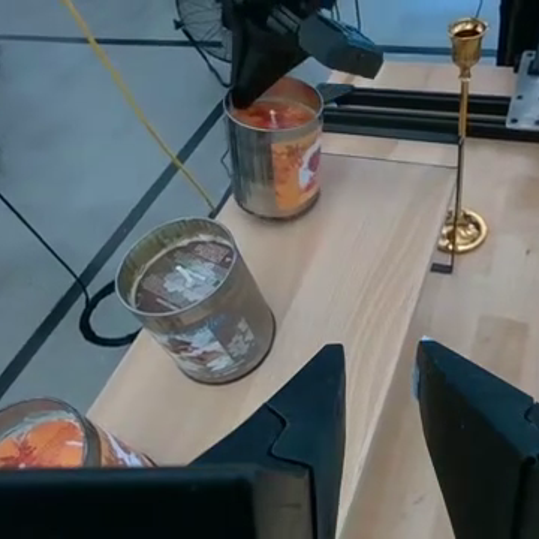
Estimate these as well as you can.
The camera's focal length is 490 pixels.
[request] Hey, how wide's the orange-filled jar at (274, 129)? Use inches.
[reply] 3 inches.
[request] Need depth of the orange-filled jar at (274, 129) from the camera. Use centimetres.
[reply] 35 centimetres.
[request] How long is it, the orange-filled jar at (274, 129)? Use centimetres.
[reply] 11 centimetres.
